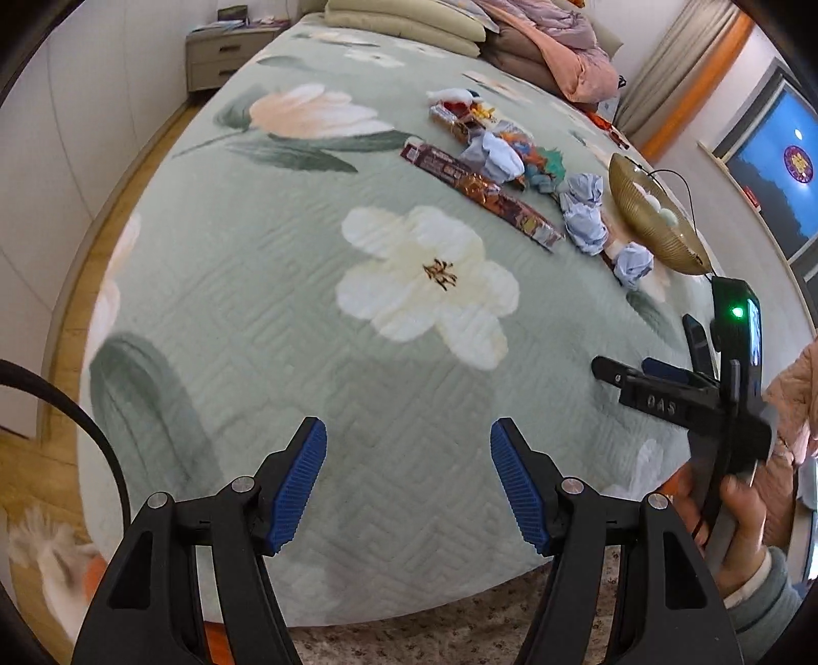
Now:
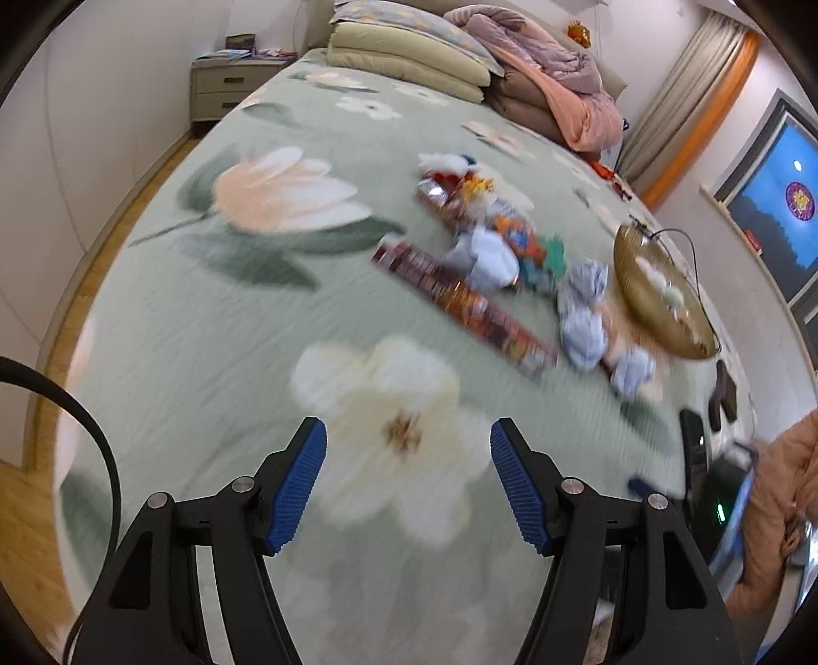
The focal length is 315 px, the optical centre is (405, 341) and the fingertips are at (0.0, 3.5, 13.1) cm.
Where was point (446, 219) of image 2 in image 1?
[458, 136]
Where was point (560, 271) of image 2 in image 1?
[560, 174]
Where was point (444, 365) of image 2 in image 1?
[468, 229]
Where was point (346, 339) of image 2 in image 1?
[385, 205]
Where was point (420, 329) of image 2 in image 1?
[445, 204]
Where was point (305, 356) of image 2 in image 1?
[352, 214]
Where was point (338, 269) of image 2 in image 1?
[372, 161]
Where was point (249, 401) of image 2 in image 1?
[304, 245]
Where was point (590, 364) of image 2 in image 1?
[594, 249]
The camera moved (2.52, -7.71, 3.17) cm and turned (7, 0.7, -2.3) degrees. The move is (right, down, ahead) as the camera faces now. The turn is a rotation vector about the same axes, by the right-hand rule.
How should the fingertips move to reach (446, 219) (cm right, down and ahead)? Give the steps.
In image 1: (458, 136)
Lens distortion: too large to triangulate
Estimated depth ≈ 31.7 cm
Right of the camera ≈ 4.4 cm
Down from the camera ≈ -13.0 cm
Offset = (right, down, depth) - fingertips = (4.4, -13.0, 31.7) - (0.0, 3.5, 13.1) = (4.4, -16.5, 18.6) cm
Between the fingers? no
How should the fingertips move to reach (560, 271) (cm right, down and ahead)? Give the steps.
In image 1: (560, 174)
Lens distortion: too large to triangulate
Estimated depth ≈ 29.1 cm
Right of the camera ≈ 16.0 cm
Down from the camera ≈ -7.2 cm
Offset = (right, down, depth) - fingertips = (16.0, -7.2, 29.1) - (0.0, 3.5, 13.1) = (16.0, -10.7, 16.0) cm
Between the fingers? no
